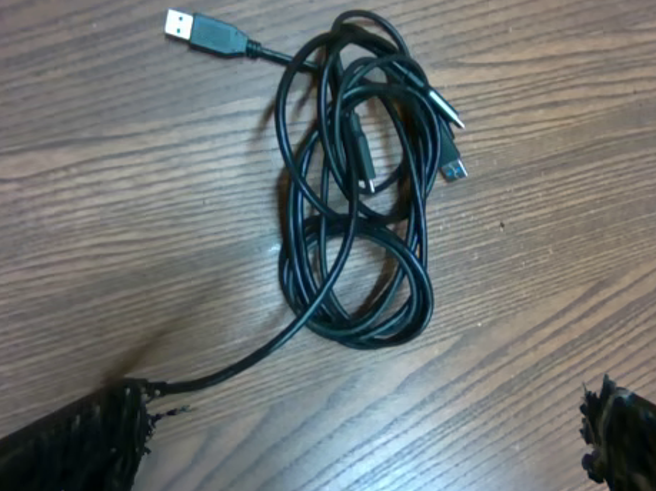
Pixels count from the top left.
The camera's distance to pixel <403, 241> comes out to 240 millimeters.
Pixel <639, 287> and pixel <403, 241> are 189 millimeters apart.
Pixel <488, 174> has a depth from the camera of 282 millimeters.
The camera's distance to pixel <639, 287> comes out to 300 millimeters.
Judging by eye, pixel <237, 253> is 256 millimeters from the camera.
